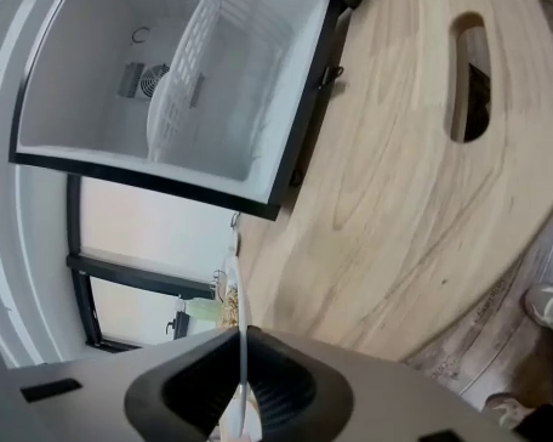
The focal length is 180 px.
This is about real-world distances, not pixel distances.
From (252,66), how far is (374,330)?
52.2 centimetres

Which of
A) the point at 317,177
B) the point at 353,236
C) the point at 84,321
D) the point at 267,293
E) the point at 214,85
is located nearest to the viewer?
the point at 353,236

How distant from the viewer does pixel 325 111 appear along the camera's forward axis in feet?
0.847

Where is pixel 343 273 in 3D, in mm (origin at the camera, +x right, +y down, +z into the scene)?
(60, 46, 156)

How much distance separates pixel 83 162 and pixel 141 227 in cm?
96.1

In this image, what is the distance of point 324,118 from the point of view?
258 mm

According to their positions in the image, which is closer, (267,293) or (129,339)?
(267,293)

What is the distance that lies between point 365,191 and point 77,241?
152.3 centimetres

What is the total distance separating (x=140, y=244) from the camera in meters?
0.952

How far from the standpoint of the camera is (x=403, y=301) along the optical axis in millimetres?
101

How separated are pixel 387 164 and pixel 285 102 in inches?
7.34

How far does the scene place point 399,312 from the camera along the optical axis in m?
0.100

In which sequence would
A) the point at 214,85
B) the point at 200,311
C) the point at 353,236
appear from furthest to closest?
the point at 200,311, the point at 214,85, the point at 353,236

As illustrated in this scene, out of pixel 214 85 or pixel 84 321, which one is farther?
pixel 84 321

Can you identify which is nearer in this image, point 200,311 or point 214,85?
point 214,85

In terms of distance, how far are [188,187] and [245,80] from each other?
0.328 m

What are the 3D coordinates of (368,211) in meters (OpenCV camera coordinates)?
(0.077, -0.008, 0.151)

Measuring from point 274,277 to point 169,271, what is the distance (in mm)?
1075

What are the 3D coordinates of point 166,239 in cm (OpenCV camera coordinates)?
(-67.0, 10.9, 99.4)

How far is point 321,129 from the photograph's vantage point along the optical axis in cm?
25.7

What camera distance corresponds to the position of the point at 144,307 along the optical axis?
3.388 feet

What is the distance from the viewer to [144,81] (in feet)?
0.989

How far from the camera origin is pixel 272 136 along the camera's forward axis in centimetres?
27.6
